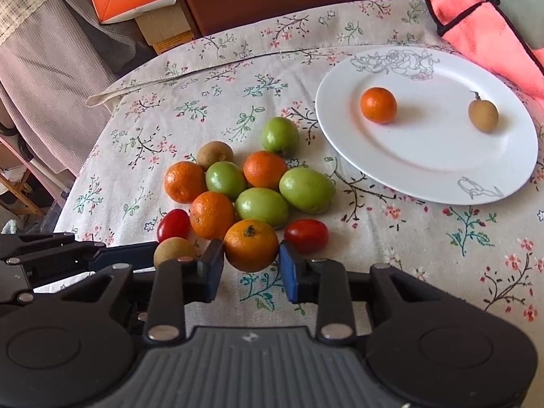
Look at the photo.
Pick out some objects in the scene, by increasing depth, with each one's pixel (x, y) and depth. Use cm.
- red cherry tomato: [308, 236], 16.8 cm
- green fruit: [309, 191], 17.9 cm
- green fruit: [267, 205], 18.2 cm
- white plate: [432, 151], 18.8 cm
- red cherry tomato: [176, 223], 20.5 cm
- green fruit: [224, 177], 20.6 cm
- green fruit: [280, 135], 21.6 cm
- cardboard box: [164, 29], 49.3 cm

